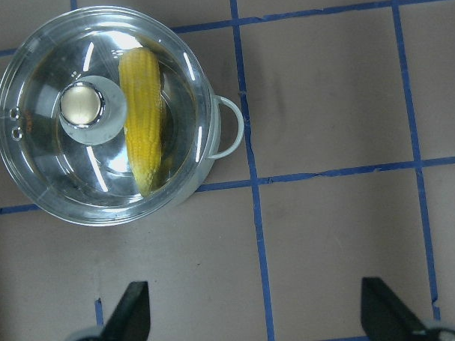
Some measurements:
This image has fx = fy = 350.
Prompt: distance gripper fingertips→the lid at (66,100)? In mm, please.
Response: About 251 mm.

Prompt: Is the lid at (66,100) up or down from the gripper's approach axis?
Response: Up.

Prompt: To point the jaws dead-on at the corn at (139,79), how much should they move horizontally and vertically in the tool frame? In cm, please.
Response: Left 11.8 cm and up 13.0 cm.

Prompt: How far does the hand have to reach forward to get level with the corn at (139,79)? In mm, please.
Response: About 266 mm.

